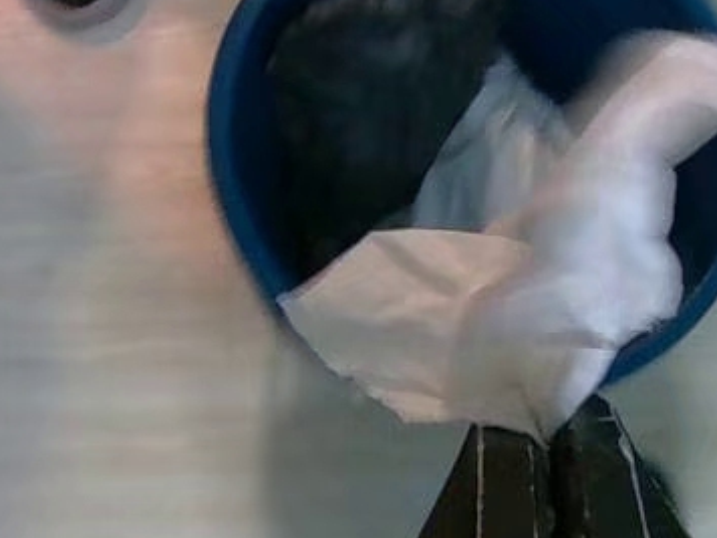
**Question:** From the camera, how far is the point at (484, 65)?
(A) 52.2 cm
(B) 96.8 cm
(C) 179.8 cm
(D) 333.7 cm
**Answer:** (A)

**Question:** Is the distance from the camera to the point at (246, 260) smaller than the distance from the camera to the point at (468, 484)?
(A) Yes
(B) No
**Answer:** (B)

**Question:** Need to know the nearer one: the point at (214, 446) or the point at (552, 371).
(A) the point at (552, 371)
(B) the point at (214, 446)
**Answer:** (A)

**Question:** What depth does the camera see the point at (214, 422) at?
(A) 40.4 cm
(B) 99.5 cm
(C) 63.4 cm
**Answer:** (C)

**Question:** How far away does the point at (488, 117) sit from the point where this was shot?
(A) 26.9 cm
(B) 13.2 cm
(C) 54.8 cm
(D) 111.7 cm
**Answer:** (C)

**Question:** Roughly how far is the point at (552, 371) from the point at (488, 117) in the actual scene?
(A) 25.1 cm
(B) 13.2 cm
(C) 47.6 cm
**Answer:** (C)

